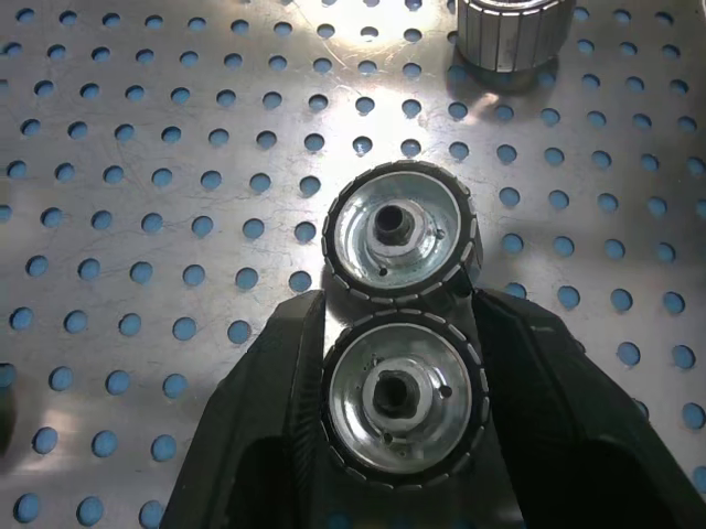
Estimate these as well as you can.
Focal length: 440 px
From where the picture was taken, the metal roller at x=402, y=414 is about 9 centimetres away.
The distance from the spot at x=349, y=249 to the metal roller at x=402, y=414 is 4 centimetres.
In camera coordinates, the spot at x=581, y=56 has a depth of 15 centimetres.
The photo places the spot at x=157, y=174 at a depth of 14 centimetres.
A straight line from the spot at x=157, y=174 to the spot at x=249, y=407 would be 10 centimetres long.
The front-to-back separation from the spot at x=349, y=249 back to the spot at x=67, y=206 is 3 centimetres.
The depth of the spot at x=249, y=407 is 7 centimetres.
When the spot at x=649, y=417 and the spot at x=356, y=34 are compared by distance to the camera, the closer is the spot at x=649, y=417.
